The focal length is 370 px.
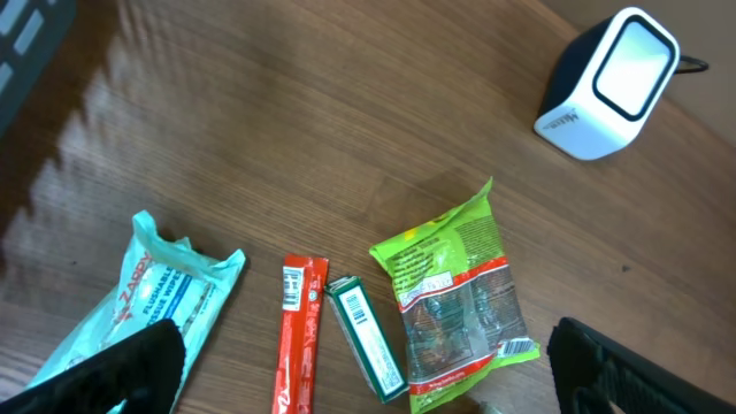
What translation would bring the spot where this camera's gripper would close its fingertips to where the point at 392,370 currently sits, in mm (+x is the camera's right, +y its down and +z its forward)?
(19, 88, 184)

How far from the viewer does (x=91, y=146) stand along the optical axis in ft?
0.856

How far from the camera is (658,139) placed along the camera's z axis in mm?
475

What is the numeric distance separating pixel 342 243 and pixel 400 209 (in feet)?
0.205

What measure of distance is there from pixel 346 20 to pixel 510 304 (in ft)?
0.966

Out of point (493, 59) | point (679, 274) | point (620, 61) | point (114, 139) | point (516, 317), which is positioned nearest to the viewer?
point (114, 139)

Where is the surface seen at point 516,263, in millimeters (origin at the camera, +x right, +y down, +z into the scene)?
(149, 56, 375)

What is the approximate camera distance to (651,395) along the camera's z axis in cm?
6.2

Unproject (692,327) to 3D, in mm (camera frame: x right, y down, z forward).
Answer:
(400, 147, 455)

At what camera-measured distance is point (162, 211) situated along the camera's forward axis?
0.272 metres

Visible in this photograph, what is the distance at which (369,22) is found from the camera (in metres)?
0.351

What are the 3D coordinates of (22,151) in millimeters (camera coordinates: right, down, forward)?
(-232, -38, 247)

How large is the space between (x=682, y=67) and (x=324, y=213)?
0.469 m

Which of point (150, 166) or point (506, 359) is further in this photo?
point (506, 359)

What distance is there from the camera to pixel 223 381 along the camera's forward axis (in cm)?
27.2

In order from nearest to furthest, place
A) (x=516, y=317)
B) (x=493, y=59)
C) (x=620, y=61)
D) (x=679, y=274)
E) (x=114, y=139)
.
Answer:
(x=114, y=139) < (x=516, y=317) < (x=620, y=61) < (x=493, y=59) < (x=679, y=274)

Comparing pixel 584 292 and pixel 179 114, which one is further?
pixel 584 292

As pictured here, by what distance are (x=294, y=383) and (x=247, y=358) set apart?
0.132ft

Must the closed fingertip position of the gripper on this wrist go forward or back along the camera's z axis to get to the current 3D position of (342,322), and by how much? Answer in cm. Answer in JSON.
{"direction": "forward", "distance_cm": 19.3}

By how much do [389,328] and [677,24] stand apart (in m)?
0.451

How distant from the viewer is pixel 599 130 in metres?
0.366

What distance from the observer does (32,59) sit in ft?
0.764

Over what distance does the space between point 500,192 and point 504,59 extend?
0.486 feet

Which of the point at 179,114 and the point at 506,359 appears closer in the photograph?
the point at 179,114

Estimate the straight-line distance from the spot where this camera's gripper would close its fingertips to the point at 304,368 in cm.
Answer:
21.4

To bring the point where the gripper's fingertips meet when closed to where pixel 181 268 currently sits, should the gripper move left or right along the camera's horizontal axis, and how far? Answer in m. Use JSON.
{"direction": "left", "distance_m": 0.123}

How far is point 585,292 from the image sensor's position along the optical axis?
15.82 inches
